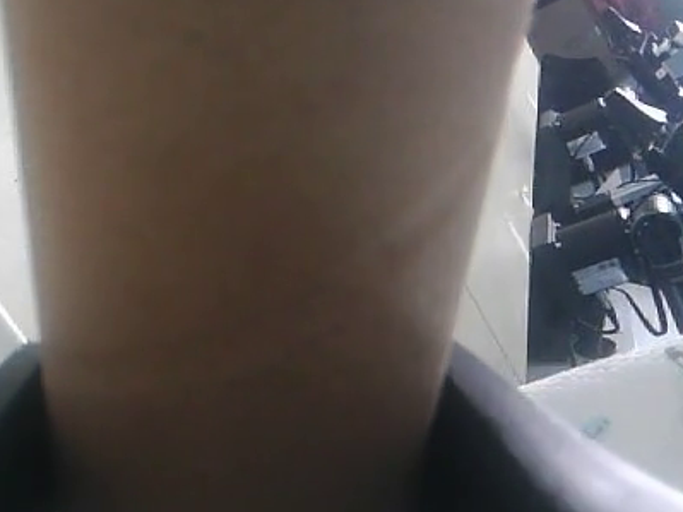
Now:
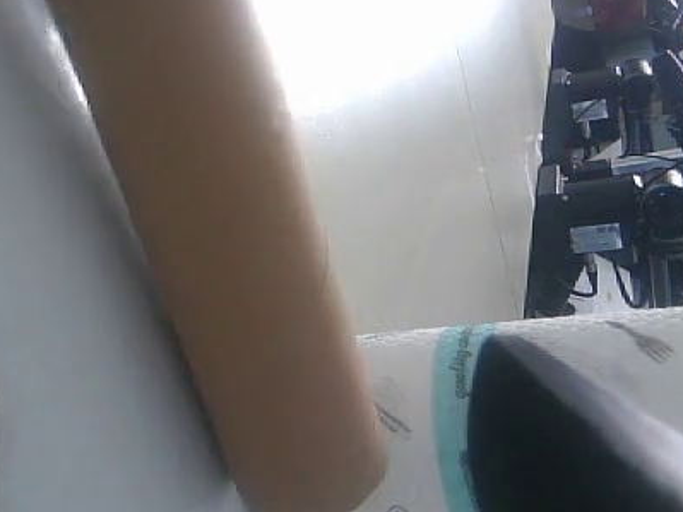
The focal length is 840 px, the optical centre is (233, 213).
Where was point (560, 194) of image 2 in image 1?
[553, 242]
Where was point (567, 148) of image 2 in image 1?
[571, 185]
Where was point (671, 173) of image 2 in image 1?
[656, 198]
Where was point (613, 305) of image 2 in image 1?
[641, 336]
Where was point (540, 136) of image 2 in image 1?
[527, 188]
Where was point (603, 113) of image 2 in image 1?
[600, 145]
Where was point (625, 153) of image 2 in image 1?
[623, 181]
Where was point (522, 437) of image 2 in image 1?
on the gripper
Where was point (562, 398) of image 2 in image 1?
on the gripper
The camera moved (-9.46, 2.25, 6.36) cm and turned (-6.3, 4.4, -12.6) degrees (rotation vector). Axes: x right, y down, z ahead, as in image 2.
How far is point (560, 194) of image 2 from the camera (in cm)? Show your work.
Same point in image 1: (553, 242)
Lens distortion: small
Without the rotation = (553, 242) rotated by (6.3, -4.4, 12.6) degrees = (477, 211)
Disparity in x = 477 − 560 = -83 px
Pixels from centre = 477 − 233 = 244 px
Depth = (focal length × move right − pixels from centre × move ahead) / disparity = (840 × (-9.46) − 244 × 6.36) / (-83) = (-7946.4 − 1551.84) / (-83) = -9498.24 / (-83) = 114.4 cm
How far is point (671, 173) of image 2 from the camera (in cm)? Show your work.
Same point in image 1: (656, 198)
Lens distortion: small
Without the rotation = (656, 198) rotated by (6.3, -4.4, 12.6) degrees = (582, 191)
Disparity in x = 582 − 671 = -89 px
Pixels from centre = 582 − 233 = 349 px
Depth = (focal length × move right − pixels from centre × move ahead) / disparity = (840 × (-9.46) − 349 × 6.36) / (-89) = (-7946.4 − 2219.64) / (-89) = -10166.04 / (-89) = 114.2 cm
